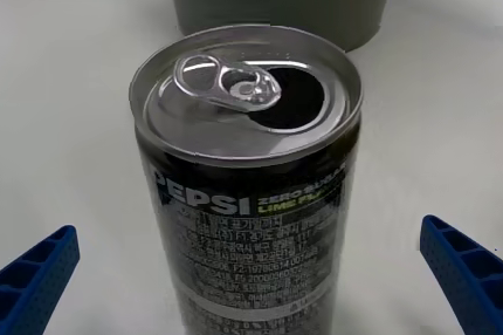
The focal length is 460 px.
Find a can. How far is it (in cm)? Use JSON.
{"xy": [248, 164], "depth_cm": 8.6}
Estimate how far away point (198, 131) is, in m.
0.094
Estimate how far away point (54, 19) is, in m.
0.375
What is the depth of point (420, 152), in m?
0.232
